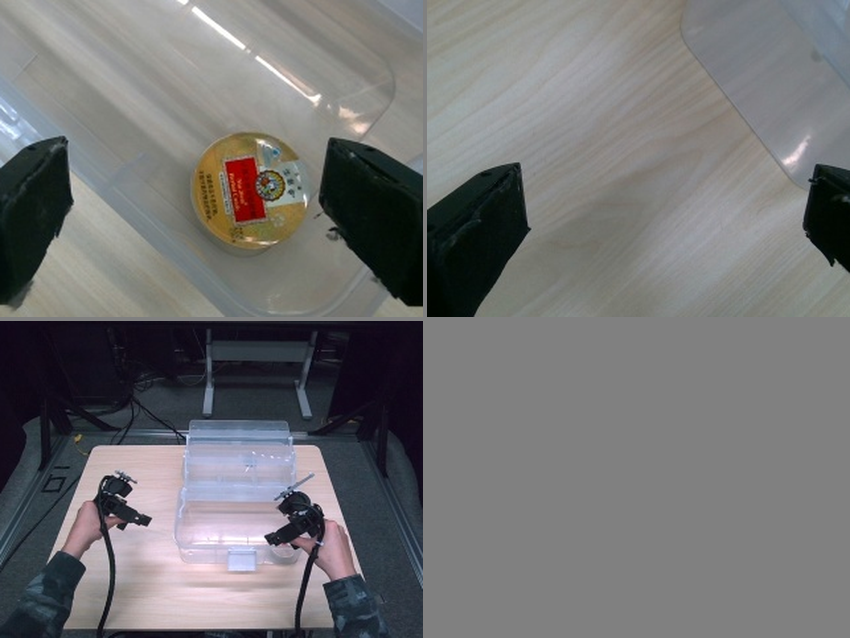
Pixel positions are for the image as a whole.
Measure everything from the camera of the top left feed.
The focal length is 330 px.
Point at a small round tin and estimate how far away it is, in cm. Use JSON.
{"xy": [251, 189], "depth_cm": 19.3}
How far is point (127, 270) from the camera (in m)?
0.220
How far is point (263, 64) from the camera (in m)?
0.234
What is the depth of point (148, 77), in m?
0.236
